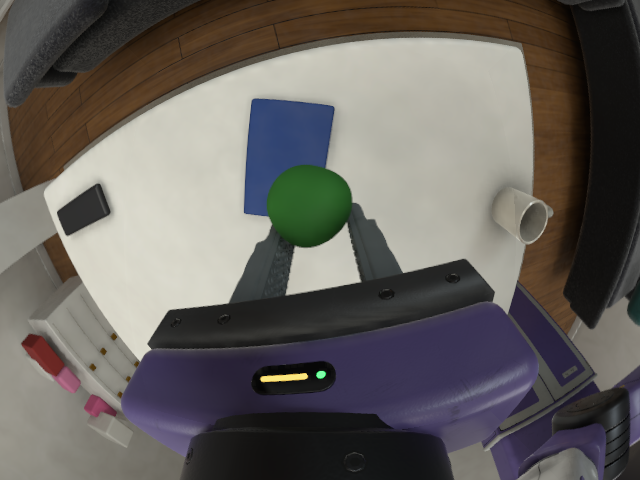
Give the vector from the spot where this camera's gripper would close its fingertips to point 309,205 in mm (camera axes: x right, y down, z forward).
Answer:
(-5, -7, -58)

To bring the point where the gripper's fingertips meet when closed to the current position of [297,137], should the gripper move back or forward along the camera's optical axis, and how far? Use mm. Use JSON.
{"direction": "forward", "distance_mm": 90}

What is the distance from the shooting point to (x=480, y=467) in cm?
152.7

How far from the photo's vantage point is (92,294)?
404 mm

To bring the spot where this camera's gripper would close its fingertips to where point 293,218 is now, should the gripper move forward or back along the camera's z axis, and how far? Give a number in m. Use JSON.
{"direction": "back", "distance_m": 0.054}

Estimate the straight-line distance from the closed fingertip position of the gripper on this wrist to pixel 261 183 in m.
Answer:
0.148

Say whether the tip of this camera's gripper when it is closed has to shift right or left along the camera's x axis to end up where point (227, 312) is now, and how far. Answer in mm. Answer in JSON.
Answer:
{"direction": "left", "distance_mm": 29}

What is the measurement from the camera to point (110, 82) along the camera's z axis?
0.799m

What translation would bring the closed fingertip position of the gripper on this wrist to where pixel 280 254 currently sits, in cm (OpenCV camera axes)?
(-2.2, 1.9, -4.5)

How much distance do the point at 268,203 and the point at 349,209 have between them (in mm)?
48

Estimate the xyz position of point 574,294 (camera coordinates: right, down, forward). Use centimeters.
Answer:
(174.8, 37.4, 103.9)

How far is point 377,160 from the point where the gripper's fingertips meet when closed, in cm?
15.8

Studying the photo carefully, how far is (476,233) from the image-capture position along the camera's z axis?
339mm

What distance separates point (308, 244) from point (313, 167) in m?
0.044

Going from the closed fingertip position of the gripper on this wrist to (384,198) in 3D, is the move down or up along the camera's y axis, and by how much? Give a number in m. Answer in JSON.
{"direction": "up", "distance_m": 0.043}

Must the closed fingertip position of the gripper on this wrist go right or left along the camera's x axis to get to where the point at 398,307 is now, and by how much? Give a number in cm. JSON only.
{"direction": "right", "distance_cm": 2.1}

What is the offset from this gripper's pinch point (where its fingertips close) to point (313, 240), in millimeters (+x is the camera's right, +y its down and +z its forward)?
(-3, 11, -48)

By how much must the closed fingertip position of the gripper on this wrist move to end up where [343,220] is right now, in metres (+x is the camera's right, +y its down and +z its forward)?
(0.014, 0.000, -0.047)

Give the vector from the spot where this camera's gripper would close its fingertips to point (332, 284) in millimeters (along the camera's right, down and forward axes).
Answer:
(20, 79, 191)
